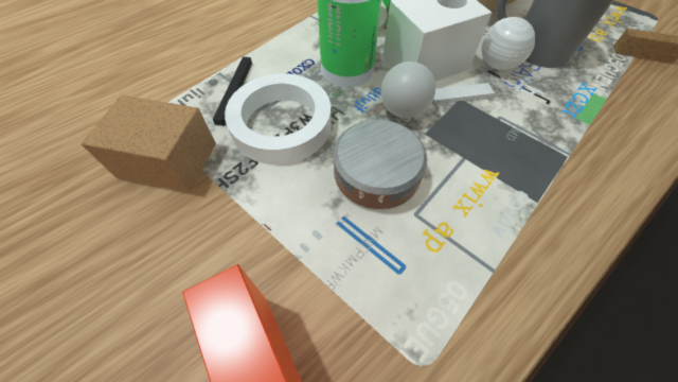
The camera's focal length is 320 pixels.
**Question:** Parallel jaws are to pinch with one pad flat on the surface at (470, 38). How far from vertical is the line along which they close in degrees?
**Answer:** 90 deg

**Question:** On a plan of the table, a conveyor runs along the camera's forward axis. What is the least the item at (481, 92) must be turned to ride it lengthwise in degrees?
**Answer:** 80 deg

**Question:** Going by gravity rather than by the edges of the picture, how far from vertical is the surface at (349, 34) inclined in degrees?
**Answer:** 0 deg

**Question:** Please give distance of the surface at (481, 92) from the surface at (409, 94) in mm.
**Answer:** 112 mm

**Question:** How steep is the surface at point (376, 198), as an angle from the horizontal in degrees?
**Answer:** 89 deg

